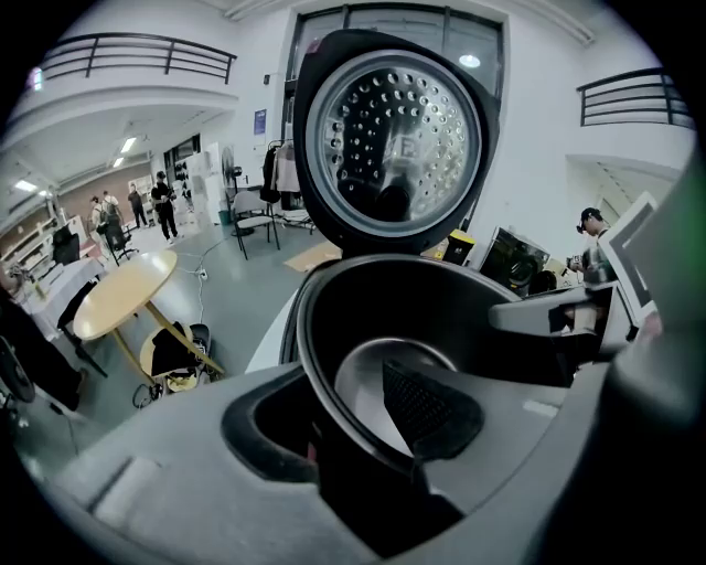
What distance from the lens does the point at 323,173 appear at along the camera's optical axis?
159 mm

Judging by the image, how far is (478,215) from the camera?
2.04 meters

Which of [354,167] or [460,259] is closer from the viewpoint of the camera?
[354,167]

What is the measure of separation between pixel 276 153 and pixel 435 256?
2.73 m

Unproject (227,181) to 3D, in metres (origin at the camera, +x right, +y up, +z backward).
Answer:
(-1.876, 1.503, -1.959)

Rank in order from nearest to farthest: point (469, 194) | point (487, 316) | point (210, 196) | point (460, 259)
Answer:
point (487, 316)
point (469, 194)
point (460, 259)
point (210, 196)

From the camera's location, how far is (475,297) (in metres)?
0.14

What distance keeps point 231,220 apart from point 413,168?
12.258 feet

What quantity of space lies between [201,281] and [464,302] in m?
2.15

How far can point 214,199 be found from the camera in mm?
2522

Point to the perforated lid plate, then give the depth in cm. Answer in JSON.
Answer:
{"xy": [391, 132], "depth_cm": 14.4}

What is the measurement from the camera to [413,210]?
213 millimetres

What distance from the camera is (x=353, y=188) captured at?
0.18 metres

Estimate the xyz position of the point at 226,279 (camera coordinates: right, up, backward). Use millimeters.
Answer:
(-1317, 6, -1519)

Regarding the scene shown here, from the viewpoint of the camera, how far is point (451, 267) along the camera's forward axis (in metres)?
0.15

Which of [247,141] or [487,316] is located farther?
[247,141]

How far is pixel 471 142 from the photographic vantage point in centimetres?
15.2

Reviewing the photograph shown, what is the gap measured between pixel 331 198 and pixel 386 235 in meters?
0.09
